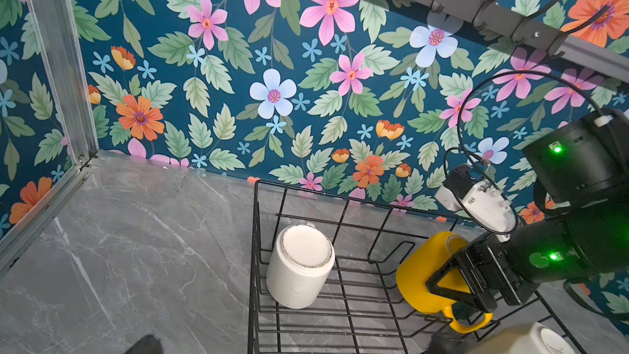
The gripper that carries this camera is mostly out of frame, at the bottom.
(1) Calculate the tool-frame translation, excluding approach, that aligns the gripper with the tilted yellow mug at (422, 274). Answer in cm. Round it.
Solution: right by 16 cm and down by 16 cm
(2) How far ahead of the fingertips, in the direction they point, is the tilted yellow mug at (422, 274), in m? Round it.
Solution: around 0.21 m
